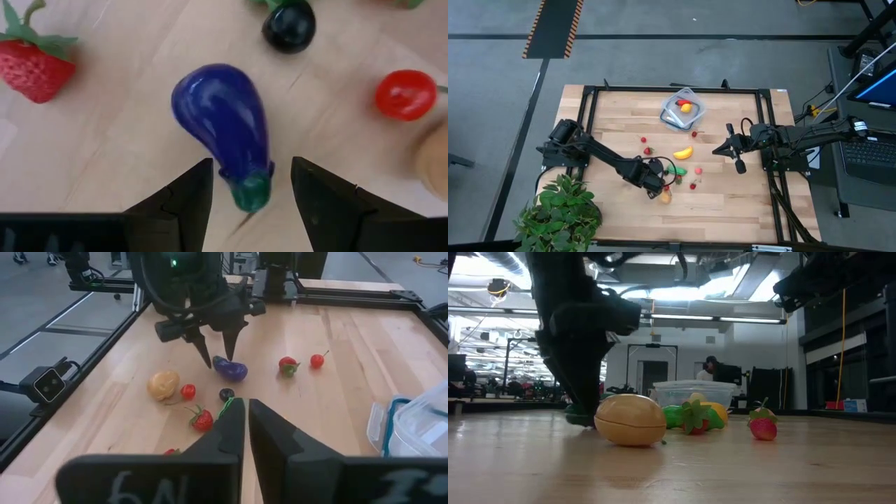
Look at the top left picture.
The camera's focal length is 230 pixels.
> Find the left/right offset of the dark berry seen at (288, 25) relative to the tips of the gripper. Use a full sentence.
Measured left/right from the fingertips, the dark berry seen at (288, 25) sits 19 mm to the right.
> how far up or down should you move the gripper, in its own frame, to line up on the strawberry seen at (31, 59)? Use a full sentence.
In the end effector frame, the vertical misalignment between the approach axis and the strawberry seen at (31, 59) is 50 mm up.
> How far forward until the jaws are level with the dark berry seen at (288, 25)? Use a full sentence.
Only counting the approach direction, the dark berry seen at (288, 25) is forward of the fingertip plane by 18 mm.
